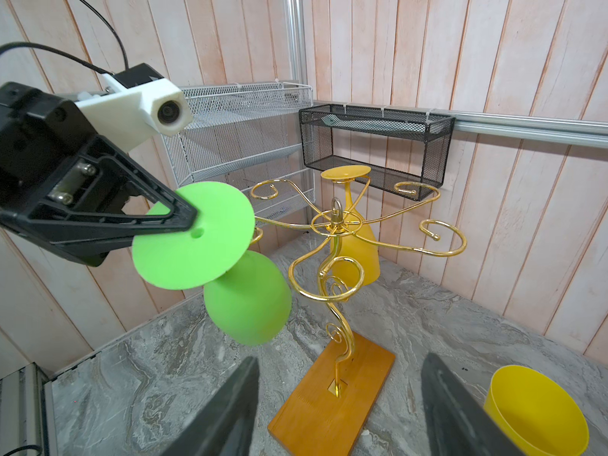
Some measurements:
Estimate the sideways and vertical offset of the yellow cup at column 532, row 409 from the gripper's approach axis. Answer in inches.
right 9.0; down 9.1
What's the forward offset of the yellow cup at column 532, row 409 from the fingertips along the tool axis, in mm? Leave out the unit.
119
